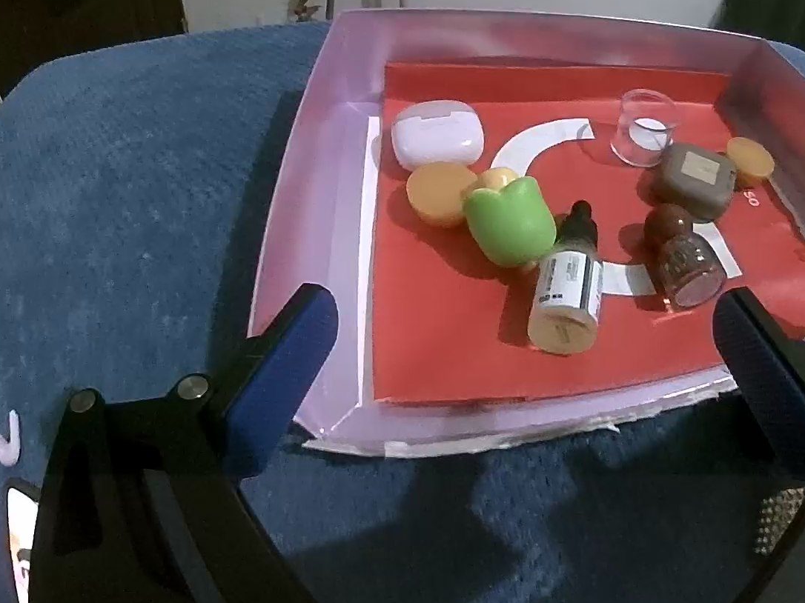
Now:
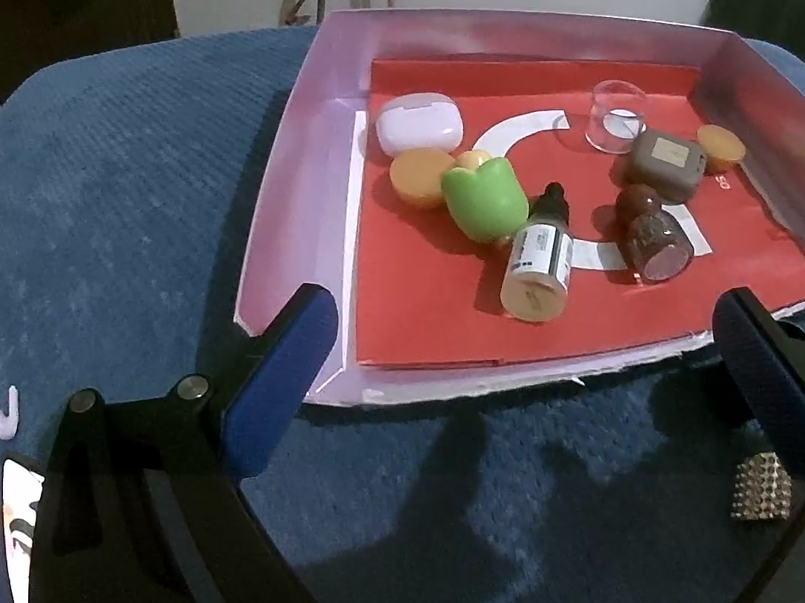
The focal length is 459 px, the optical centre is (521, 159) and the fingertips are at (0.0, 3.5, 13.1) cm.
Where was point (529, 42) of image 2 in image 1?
[551, 45]
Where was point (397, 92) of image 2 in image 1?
[413, 99]
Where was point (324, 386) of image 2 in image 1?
[339, 423]
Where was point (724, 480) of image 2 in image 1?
[748, 512]
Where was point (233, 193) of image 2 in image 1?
[238, 207]
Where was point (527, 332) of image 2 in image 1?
[554, 365]
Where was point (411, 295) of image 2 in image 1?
[431, 325]
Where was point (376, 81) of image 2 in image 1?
[390, 86]
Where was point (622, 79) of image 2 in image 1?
[649, 88]
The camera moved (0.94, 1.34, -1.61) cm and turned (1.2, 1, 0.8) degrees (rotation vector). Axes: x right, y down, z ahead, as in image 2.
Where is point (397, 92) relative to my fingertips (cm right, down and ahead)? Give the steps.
In image 1: (413, 99)
Lens distortion: small
With the camera's turn undone = (413, 99) rotated by (-1.2, -1, -0.8) degrees = (404, 110)
Shift in y = 110 − 92 = 18 px
Pixels from centre = 110 − 159 = -49 px
Depth = (focal length × move down − pixels from centre × move ahead) ÷ shift = (459 × 1.34 − (-49) × (-1.61)) ÷ 18 = (615.06 − 78.89) ÷ 18 = 536.17 ÷ 18 = 29.8 cm
Right of the camera ≈ -8.3 cm
Down from the camera ≈ -4.5 cm
Offset = (right, down, depth) − fingertips = (-8.3, -4.5, 29.8) − (0.0, 3.5, 13.1) = (-8.3, -8.0, 16.7) cm
Is that point where the fingertips would close? no
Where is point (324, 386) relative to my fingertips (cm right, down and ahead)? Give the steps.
In image 1: (339, 423)
Lens distortion: too large to triangulate
Depth by eye ≈ 15.7 cm
Right of the camera ≈ -8.0 cm
Down from the camera ≈ 9.2 cm
Offset = (right, down, depth) − fingertips = (-8.0, 9.2, 15.7) − (0.0, 3.5, 13.1) = (-8.0, 5.7, 2.6) cm
Is that point where the fingertips would close? no
